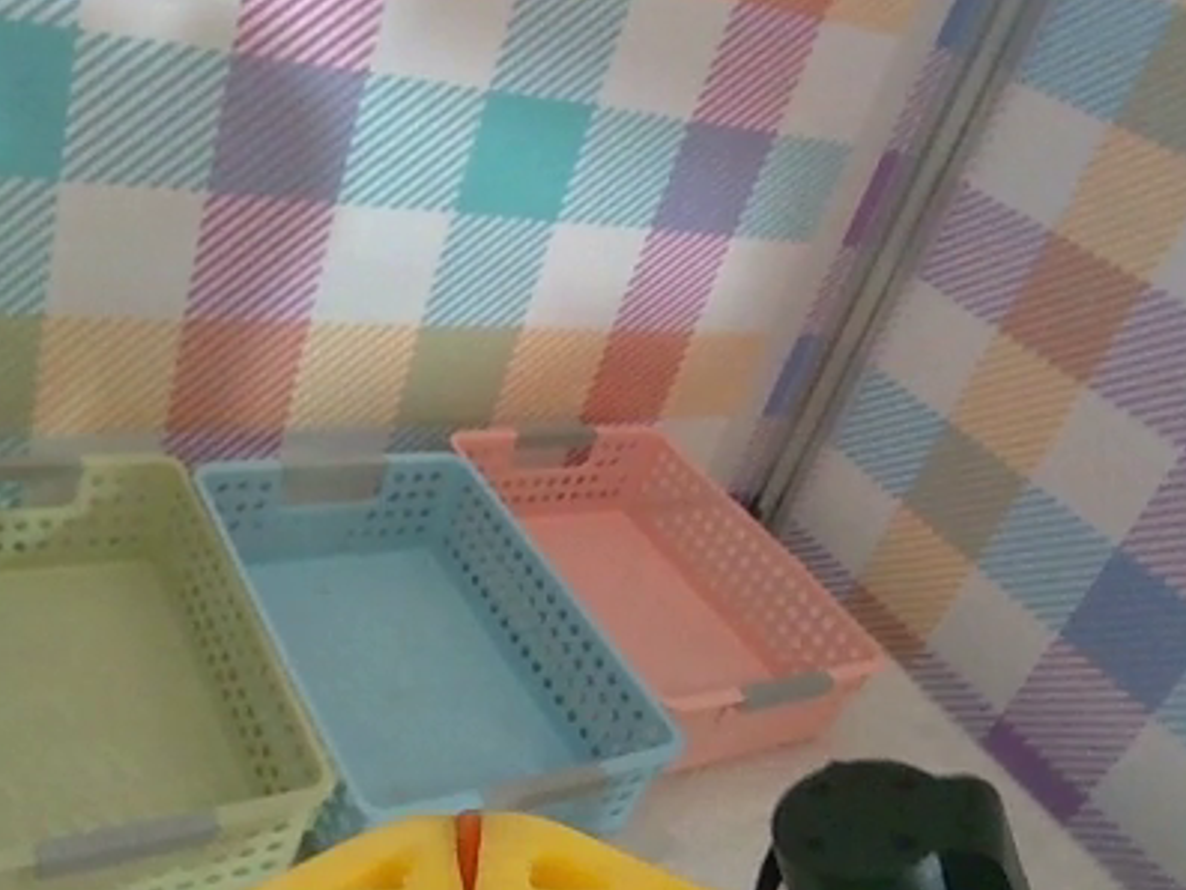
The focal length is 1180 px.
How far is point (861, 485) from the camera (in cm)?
106.5
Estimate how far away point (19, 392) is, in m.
0.729
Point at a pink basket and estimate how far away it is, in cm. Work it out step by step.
Location: (706, 604)
Edges: (582, 427), (802, 740)
Apparent span = sqrt((802 - 582)^2 + (740 - 427)^2) = 383 px
True span: about 29.7 cm
Depth = focal length * true span / apparent span = 1180 * 29.7 / 383 = 91.5 cm
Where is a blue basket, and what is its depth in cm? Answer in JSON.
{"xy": [461, 685], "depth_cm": 77.1}
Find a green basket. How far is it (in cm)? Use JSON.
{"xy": [82, 748], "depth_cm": 64.4}
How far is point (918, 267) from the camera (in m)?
1.009
